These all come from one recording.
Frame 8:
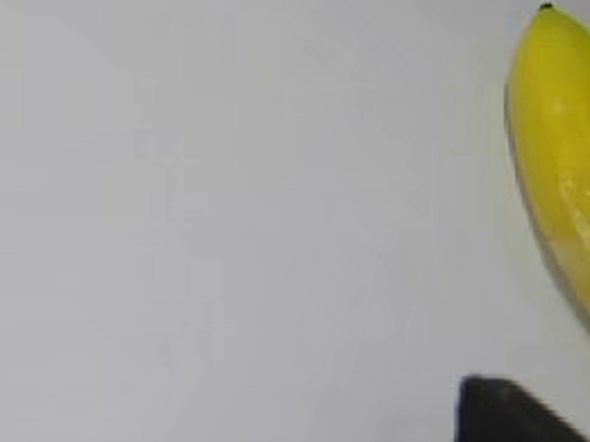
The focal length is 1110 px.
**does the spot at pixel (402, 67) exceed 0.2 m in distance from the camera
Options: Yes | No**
Yes

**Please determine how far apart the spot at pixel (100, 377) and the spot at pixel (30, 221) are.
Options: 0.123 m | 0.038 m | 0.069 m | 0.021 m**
0.069 m

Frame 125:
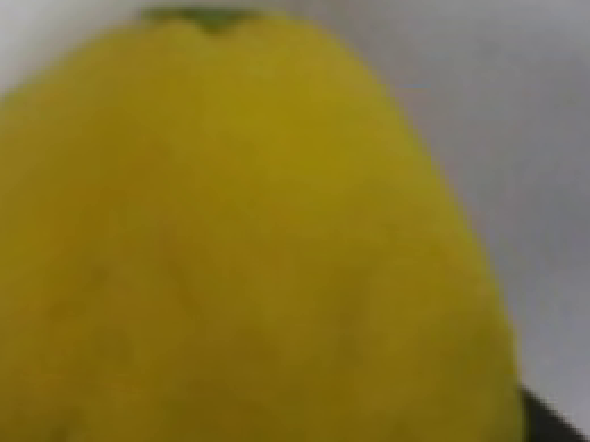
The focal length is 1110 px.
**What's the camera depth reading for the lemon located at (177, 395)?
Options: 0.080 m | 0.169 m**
0.080 m

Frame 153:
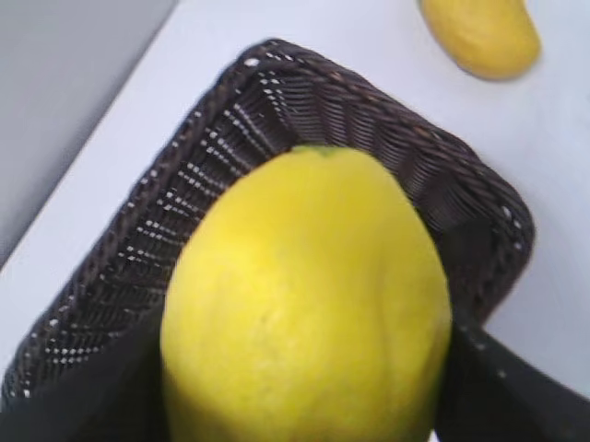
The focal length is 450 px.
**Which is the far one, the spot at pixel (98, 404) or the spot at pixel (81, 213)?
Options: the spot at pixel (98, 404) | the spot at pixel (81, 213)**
the spot at pixel (81, 213)

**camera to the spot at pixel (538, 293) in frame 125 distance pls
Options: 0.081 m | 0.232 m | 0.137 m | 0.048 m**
0.137 m

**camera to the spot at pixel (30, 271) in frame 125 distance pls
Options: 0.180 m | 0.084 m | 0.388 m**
0.084 m

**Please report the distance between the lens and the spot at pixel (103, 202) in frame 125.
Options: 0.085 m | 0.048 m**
0.085 m

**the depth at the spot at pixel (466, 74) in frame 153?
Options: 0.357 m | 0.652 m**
0.357 m

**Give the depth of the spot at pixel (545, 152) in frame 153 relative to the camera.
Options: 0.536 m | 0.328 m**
0.328 m

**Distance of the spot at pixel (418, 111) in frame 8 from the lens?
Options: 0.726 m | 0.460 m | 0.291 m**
0.460 m

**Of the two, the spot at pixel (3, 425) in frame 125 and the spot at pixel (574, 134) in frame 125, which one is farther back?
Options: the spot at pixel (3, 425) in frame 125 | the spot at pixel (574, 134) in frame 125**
the spot at pixel (574, 134) in frame 125

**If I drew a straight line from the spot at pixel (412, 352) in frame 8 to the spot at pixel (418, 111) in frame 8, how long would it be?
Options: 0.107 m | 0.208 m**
0.107 m

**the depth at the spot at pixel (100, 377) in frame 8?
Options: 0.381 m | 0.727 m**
0.381 m

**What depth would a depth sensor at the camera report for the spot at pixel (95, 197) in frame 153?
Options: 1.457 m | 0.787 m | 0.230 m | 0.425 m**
0.425 m

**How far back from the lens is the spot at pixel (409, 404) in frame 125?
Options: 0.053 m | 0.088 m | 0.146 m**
0.088 m

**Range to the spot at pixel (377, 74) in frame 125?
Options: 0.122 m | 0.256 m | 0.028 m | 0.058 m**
0.122 m

